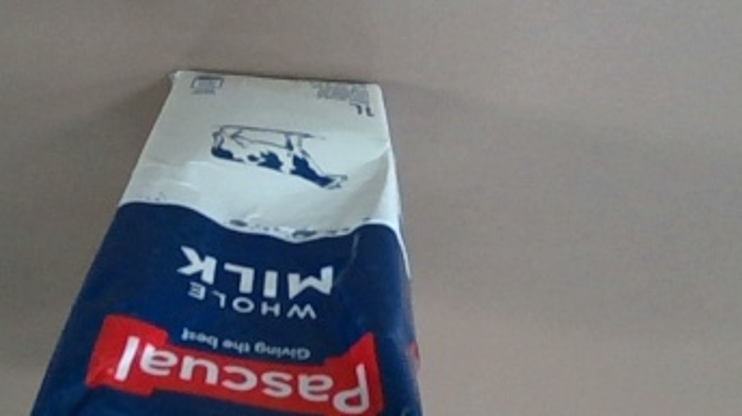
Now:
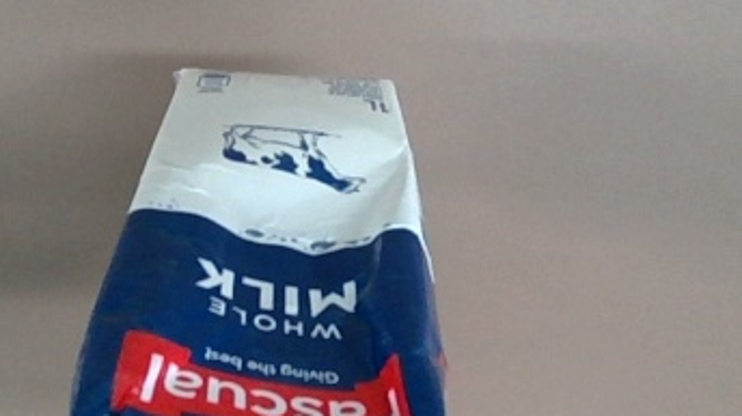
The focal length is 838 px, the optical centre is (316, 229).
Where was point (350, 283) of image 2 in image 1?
moved
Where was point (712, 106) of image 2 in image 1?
[472, 49]
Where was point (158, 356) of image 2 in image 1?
moved
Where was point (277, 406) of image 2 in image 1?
moved
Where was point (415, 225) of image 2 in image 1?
moved
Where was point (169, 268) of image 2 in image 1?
moved
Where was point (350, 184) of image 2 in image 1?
moved
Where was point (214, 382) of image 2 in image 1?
moved
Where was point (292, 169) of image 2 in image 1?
moved
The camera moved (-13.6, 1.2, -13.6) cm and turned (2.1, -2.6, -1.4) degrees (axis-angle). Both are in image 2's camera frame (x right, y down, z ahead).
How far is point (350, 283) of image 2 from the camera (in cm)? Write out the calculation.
Match in image 1: it moved, so can't triangulate
Estimated depth ≈ 17.6 cm
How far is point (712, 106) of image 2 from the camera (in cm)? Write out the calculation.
Match in image 1: (472, 49)
Lens distortion: small
With the camera's turn undone = (472, 49) rotated by (-2.1, 2.6, 1.4) degrees = (514, 84)
Shift in x = 514 - 712 = -198 px
Pixels from centre = 514 - 316 = 198 px
Depth = (focal length * move right - pixels from centre * move ahead) / shift = (838 * (-13.6) - 198 * (-13.6)) / (-198) = (-11396.8 - (-2692.8)) / (-198) = -8704 / (-198) = 44.0 cm
